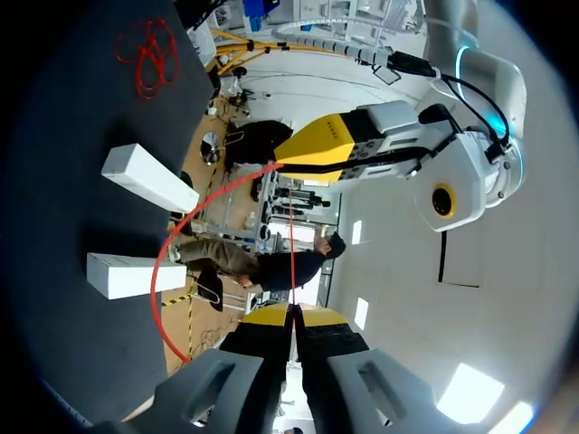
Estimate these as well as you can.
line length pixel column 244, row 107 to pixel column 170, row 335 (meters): 3.3
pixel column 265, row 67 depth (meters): 1.8
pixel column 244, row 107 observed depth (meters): 2.5
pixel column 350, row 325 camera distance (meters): 3.8
